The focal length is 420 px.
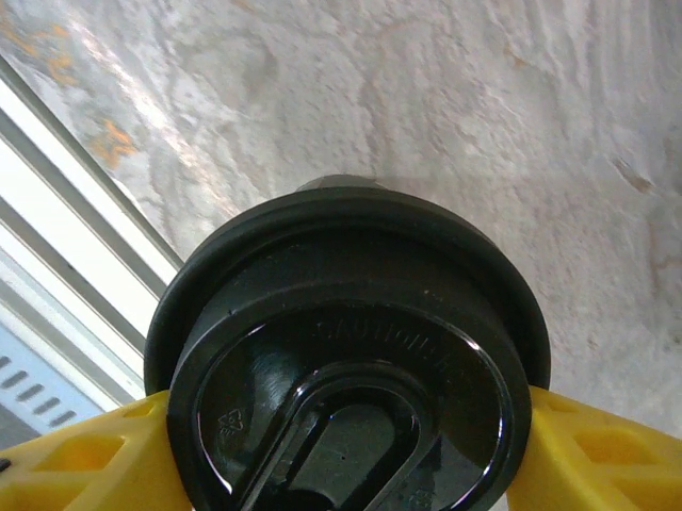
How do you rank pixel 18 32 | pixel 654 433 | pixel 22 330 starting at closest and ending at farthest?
pixel 654 433 → pixel 18 32 → pixel 22 330

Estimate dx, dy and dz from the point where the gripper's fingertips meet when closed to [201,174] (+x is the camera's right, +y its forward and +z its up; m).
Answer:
(-0.062, 0.087, 0.071)

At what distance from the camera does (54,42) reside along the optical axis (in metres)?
0.159

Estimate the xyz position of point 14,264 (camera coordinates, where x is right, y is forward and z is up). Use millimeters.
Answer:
(-153, 192, -4)

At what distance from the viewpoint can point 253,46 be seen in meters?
0.163

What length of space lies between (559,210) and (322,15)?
5.36 inches

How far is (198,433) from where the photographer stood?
0.077 m

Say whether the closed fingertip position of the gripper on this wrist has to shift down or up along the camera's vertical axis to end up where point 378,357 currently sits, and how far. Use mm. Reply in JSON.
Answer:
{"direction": "up", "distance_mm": 18}

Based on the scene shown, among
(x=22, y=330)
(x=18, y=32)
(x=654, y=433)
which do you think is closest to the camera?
(x=654, y=433)

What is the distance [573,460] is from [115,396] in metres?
0.228

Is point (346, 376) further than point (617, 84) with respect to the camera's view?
No

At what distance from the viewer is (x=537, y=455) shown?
0.075 meters

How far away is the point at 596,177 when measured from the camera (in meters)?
0.190

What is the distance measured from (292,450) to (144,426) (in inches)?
1.07

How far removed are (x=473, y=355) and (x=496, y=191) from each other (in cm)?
13.5

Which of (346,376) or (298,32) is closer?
(346,376)

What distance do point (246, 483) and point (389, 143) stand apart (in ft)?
0.464

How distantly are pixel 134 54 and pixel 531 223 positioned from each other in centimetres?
18.6

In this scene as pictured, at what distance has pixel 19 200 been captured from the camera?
7.15 inches

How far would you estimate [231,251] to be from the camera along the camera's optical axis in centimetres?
8.0

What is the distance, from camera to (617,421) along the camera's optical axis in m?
0.074

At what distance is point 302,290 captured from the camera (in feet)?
0.221

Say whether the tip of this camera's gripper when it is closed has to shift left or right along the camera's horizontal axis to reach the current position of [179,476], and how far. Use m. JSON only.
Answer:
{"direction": "left", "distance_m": 0.034}

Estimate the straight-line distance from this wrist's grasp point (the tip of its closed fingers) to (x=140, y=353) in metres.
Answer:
0.161

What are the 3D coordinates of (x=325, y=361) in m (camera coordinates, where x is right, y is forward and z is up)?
(-0.003, 0.073, -0.019)

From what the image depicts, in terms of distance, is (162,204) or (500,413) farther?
(162,204)

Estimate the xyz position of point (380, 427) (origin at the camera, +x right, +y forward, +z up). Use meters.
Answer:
(0.007, 0.076, -0.031)
